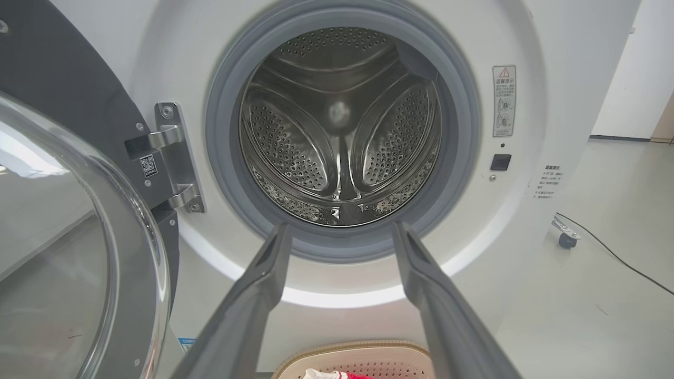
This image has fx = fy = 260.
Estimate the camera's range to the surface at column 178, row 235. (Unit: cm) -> Roughly 28.4 centimeters
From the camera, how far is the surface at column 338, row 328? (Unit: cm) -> Roughly 35.2 centimeters
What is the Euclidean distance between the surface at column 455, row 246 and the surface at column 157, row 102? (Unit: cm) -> Roughly 37.0 centimeters
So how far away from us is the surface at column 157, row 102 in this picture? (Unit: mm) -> Roughly 256 millimeters
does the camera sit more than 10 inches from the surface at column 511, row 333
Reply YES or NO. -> YES
